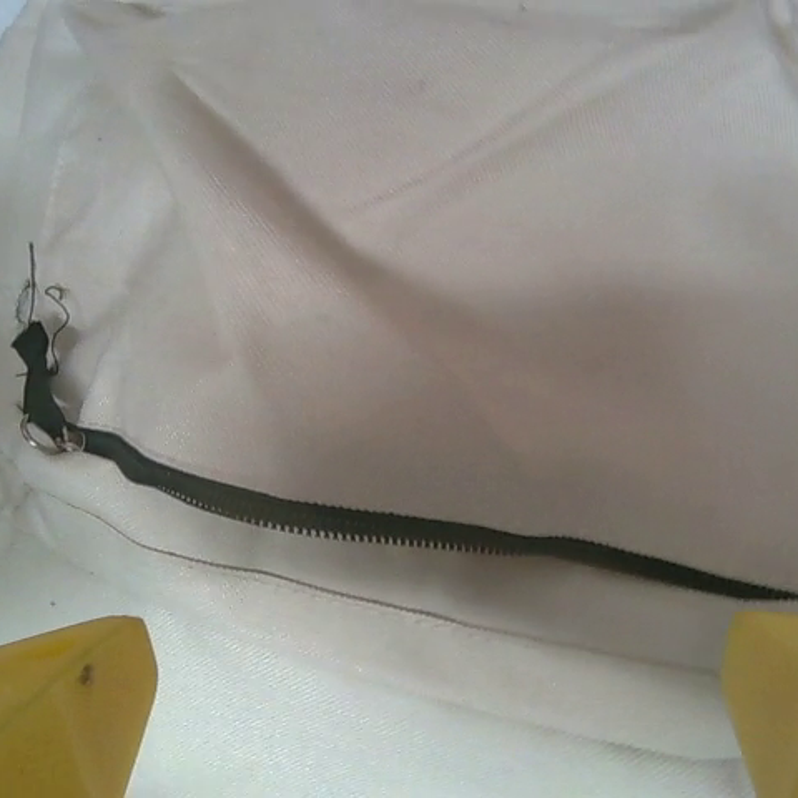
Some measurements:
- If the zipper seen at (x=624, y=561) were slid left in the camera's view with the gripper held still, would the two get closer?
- Yes.
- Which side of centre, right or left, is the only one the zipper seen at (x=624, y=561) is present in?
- Right.
